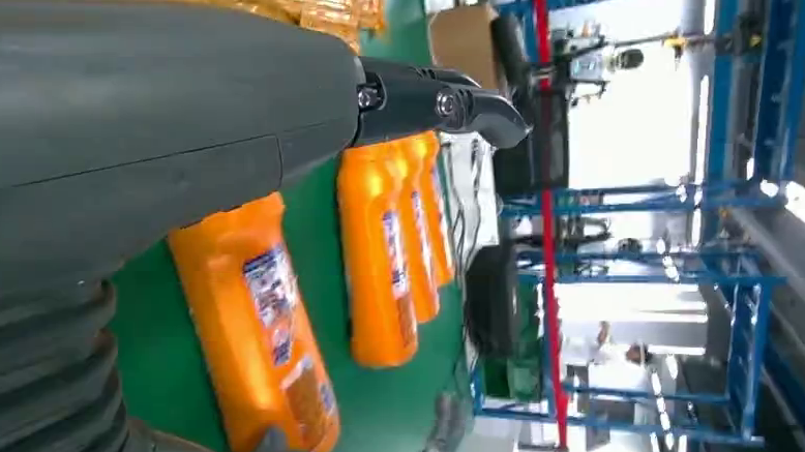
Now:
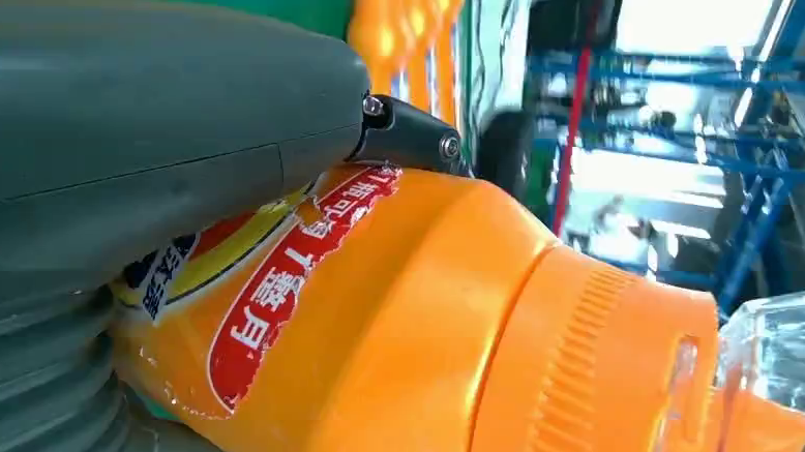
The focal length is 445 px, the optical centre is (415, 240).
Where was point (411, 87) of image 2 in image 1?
[402, 221]
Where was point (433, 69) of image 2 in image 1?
[419, 207]
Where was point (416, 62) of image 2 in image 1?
[404, 200]
